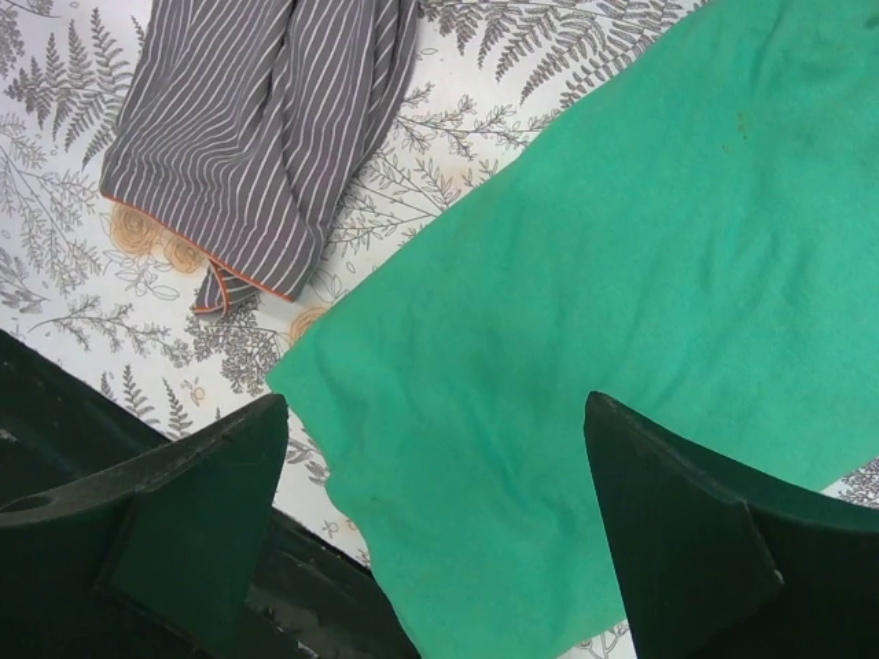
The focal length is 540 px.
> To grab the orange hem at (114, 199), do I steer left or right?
left
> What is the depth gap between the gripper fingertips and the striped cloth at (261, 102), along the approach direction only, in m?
0.205 metres
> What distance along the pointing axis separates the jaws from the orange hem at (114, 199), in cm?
18.4 centimetres
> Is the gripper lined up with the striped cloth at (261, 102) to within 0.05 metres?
no
